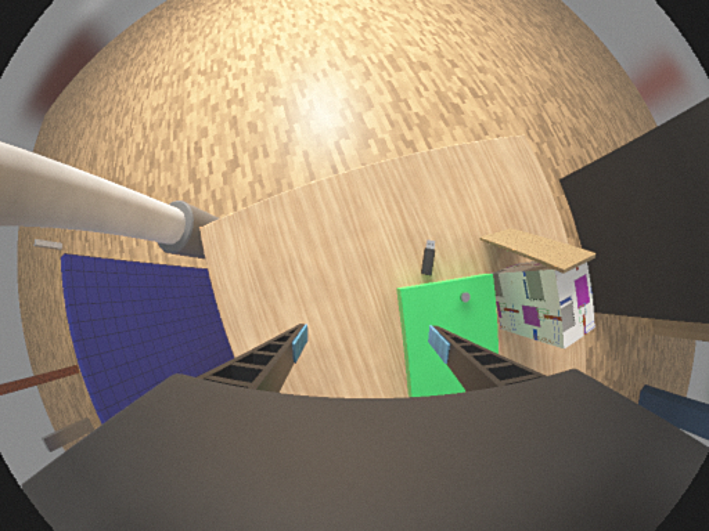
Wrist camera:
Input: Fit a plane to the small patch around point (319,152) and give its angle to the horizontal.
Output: 0°
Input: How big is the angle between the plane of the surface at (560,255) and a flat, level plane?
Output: 70°
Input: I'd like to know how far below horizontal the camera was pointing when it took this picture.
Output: 87°
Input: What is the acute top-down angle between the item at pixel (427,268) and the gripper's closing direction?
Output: 81°
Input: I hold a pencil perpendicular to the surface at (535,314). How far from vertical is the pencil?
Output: 90°
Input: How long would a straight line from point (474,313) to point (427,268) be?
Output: 3.5 inches
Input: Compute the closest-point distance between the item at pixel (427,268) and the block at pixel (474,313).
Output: 0.4 inches
